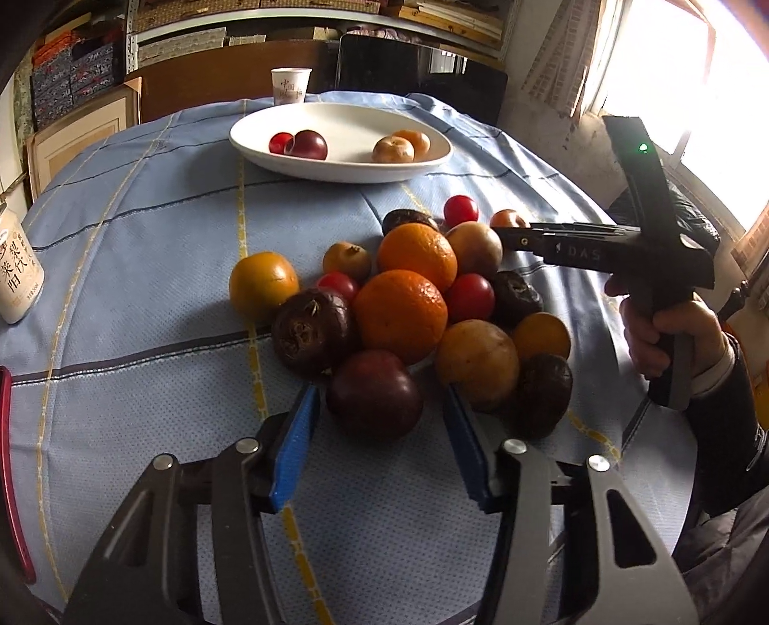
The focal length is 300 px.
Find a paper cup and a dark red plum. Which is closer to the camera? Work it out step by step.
Paper cup: pixel (290, 85), depth ~ 37.4 cm
Dark red plum: pixel (375, 394), depth ~ 10.5 cm
Compare the depths: 10.5 < 37.4
Closer to the camera: dark red plum
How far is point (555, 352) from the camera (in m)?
0.139
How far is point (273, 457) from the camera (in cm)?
7.2
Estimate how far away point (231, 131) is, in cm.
23.7
